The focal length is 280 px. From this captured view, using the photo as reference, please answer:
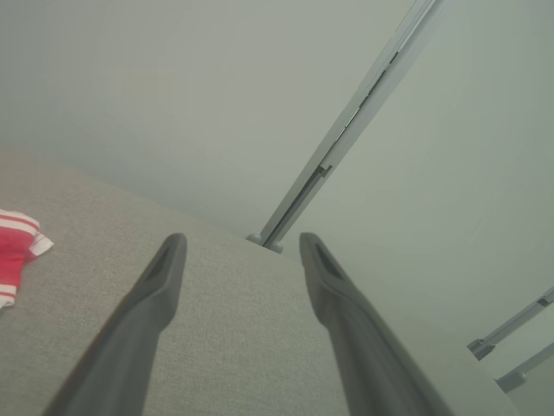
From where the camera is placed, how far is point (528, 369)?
1032 millimetres

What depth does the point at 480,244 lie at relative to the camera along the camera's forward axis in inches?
36.21

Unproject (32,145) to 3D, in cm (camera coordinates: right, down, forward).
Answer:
(-56.8, -14.6, 59.1)

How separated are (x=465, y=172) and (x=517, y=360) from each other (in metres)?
0.848

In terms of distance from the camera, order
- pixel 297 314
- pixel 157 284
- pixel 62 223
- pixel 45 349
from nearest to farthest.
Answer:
pixel 157 284, pixel 45 349, pixel 62 223, pixel 297 314

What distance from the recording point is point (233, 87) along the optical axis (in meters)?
0.603

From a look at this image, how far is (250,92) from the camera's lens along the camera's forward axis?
61.3 centimetres

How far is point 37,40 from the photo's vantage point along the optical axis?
497 millimetres

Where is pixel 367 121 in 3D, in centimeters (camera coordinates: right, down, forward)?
(21.2, -20.6, 69.2)

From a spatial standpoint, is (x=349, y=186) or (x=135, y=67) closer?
(x=135, y=67)

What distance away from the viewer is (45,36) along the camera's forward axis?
0.496 metres

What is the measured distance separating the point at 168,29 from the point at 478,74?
2.248ft

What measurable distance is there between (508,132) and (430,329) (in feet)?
1.740

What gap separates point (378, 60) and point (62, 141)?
735 mm

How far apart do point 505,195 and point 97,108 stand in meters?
1.077

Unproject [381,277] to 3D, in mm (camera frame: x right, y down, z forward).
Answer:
(328, 218, 942)

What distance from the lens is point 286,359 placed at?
0.986ft

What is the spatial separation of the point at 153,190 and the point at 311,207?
41.8 cm

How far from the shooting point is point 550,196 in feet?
2.824

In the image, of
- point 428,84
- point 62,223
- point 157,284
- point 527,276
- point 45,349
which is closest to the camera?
point 157,284

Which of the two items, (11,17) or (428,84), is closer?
(11,17)

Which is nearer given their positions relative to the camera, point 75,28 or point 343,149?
point 75,28

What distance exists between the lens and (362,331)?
0.229 feet
